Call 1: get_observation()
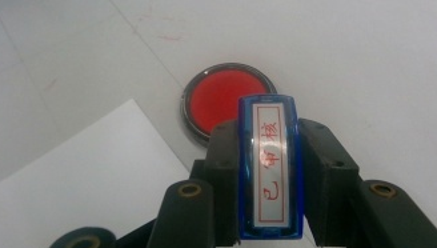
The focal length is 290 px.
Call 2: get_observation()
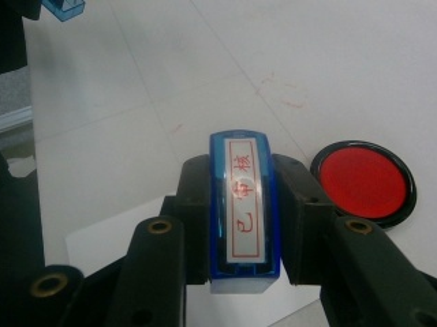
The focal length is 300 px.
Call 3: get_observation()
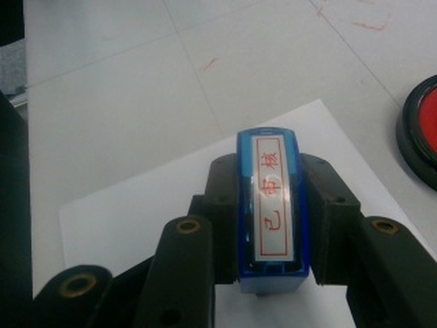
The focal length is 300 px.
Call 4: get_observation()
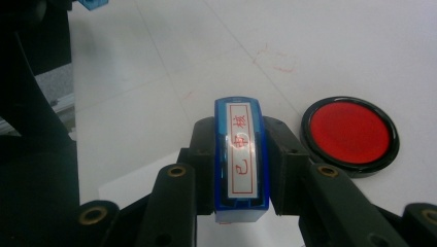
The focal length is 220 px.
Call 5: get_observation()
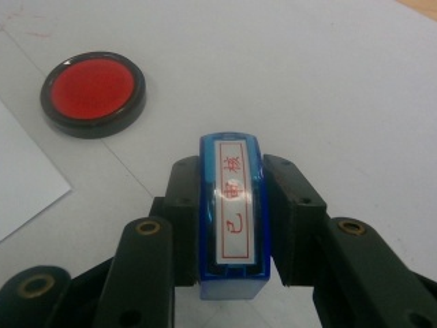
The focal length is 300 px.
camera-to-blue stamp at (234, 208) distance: 8.7 cm
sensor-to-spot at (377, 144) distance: 20.5 cm
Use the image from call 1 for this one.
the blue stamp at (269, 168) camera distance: 9.0 cm
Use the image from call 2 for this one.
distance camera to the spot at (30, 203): 29.6 cm
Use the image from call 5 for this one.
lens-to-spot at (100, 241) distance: 15.8 cm
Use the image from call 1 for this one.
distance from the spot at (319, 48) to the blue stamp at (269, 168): 17.9 cm
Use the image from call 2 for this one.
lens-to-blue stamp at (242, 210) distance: 8.6 cm
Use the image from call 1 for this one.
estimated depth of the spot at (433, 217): 16.6 cm
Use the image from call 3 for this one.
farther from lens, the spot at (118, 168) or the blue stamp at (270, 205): the spot at (118, 168)
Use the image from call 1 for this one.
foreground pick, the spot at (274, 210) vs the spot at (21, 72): the spot at (274, 210)
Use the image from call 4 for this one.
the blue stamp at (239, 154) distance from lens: 8.6 cm
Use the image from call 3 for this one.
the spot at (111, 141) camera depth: 17.3 cm
